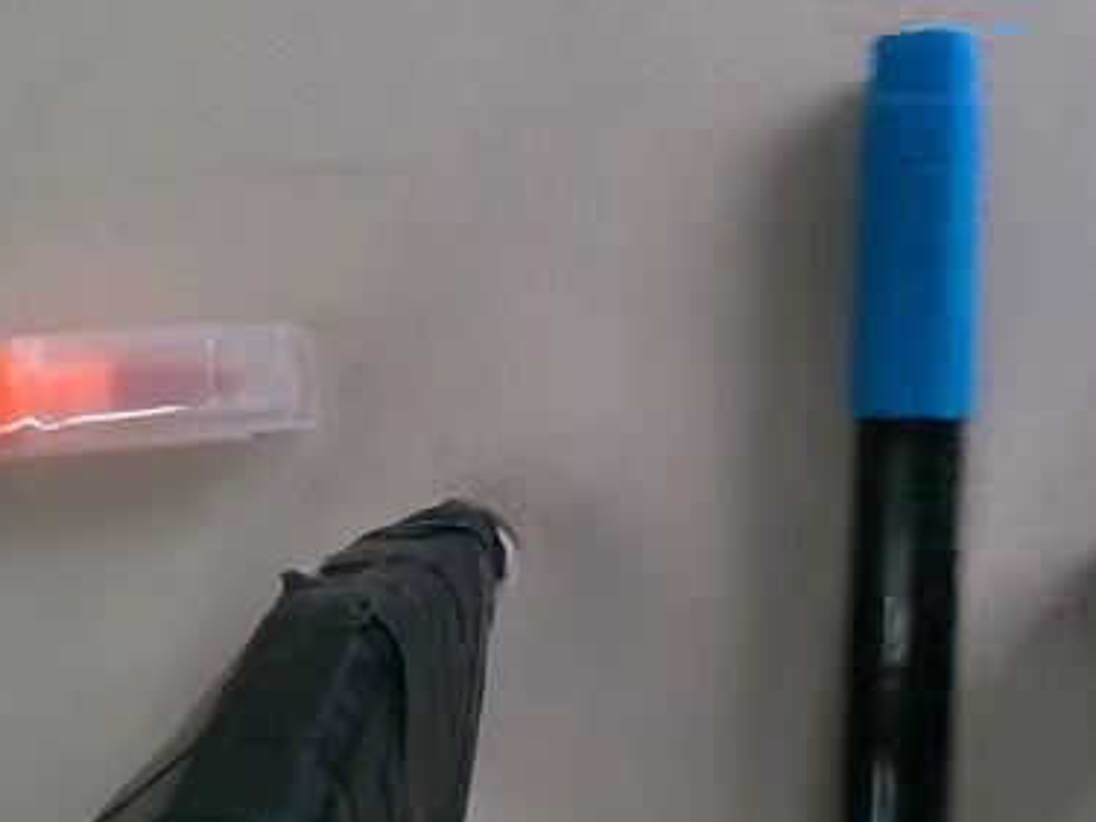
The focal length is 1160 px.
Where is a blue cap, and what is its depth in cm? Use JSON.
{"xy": [919, 250], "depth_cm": 9.7}
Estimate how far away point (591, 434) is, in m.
0.102
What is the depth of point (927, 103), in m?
0.097
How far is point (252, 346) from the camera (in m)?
0.100
